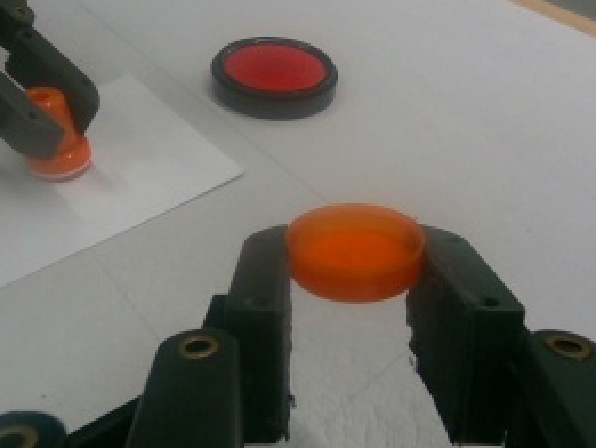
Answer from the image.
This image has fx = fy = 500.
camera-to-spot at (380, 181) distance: 23 cm
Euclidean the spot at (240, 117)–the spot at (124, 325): 13 cm
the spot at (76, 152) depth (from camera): 21 cm
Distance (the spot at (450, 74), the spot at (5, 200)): 25 cm
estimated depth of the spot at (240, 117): 26 cm
